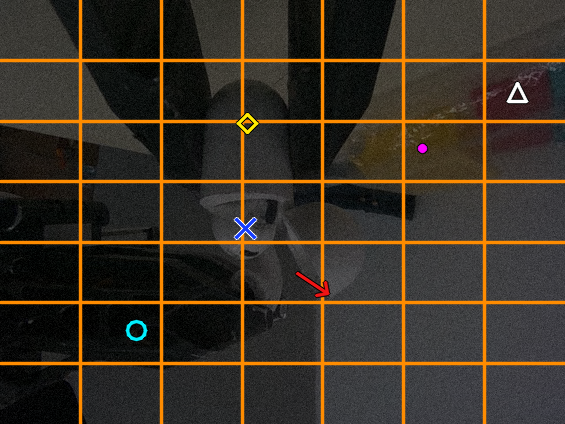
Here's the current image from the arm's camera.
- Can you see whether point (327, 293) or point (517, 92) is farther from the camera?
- Point (517, 92) lies farther out.
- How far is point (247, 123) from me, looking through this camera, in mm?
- I'd estimate 72 mm.
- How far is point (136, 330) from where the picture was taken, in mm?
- Roughly 76 mm.
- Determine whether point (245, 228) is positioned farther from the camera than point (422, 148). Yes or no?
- no
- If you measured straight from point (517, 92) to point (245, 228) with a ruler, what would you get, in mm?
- It comes to 383 mm.
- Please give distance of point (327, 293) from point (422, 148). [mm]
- roughly 414 mm
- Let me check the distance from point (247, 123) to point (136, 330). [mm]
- It's about 51 mm.
